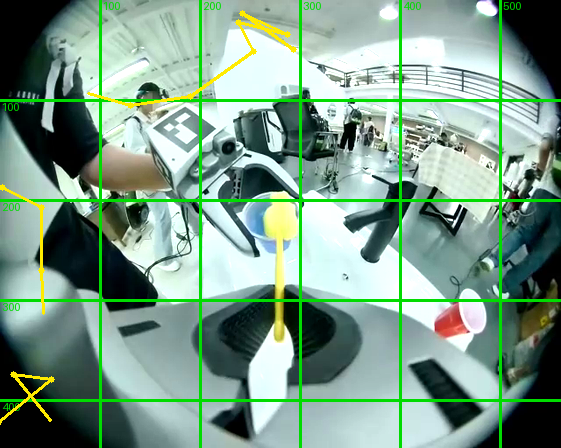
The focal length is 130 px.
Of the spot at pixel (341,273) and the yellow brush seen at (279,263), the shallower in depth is the yellow brush seen at (279,263).
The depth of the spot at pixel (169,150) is 10 centimeters.
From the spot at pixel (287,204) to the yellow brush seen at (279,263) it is 6 centimeters.
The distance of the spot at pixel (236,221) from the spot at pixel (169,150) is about 10 centimeters.
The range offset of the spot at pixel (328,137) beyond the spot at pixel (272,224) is 108 centimeters.
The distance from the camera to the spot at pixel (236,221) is 13 centimeters.
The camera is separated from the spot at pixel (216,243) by 34 centimeters.
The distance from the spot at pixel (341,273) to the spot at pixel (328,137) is 143 centimeters.
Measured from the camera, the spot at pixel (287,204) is 15 centimeters away.
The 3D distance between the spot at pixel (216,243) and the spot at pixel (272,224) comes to 27 centimeters.
